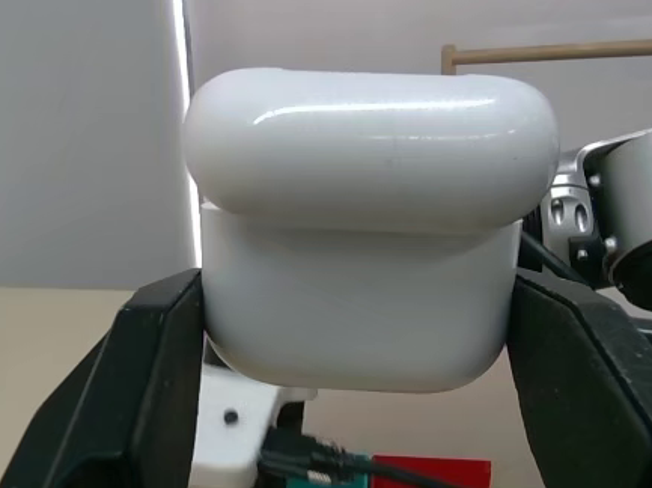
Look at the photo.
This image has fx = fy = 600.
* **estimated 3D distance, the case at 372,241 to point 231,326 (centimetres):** 2.6
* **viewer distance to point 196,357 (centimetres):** 9.4
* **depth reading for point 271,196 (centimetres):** 8.0
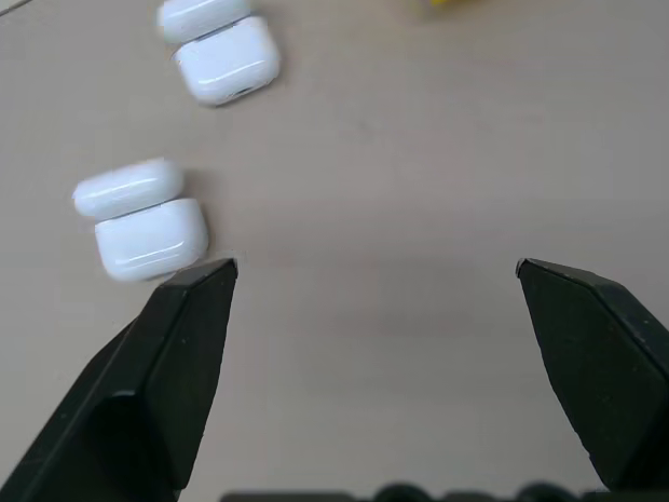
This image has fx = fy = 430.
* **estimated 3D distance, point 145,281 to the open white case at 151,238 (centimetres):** 2.8
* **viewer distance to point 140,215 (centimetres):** 19.9
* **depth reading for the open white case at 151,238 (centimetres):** 19.7
